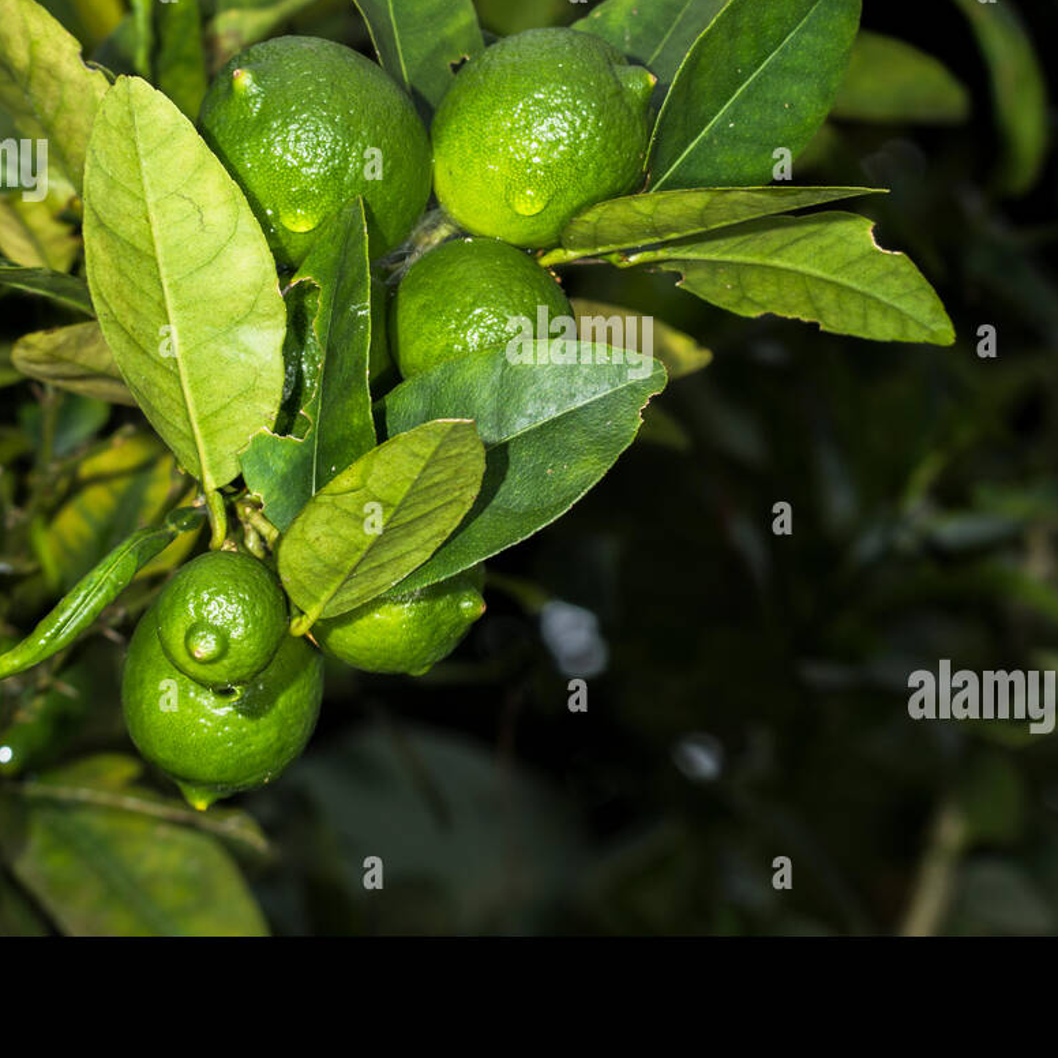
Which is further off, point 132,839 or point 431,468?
point 132,839
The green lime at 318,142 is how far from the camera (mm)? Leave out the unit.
392
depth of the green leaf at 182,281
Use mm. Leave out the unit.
378
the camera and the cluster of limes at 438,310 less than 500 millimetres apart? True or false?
true
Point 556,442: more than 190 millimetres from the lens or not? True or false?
true
